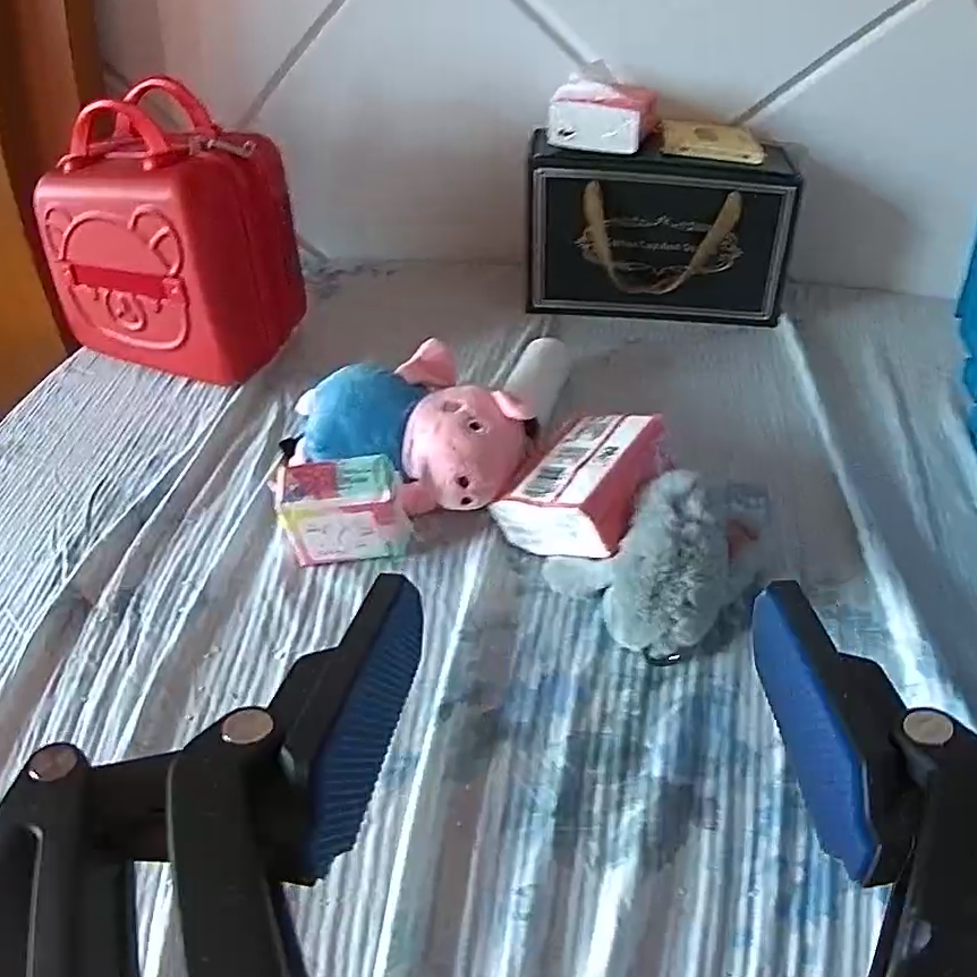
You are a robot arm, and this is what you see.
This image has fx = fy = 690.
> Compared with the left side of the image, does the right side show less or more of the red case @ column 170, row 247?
less
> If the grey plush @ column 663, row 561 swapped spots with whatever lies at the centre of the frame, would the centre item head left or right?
right
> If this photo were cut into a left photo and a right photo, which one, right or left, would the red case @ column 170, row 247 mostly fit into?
left
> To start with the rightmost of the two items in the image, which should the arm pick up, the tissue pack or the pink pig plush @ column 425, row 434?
the tissue pack
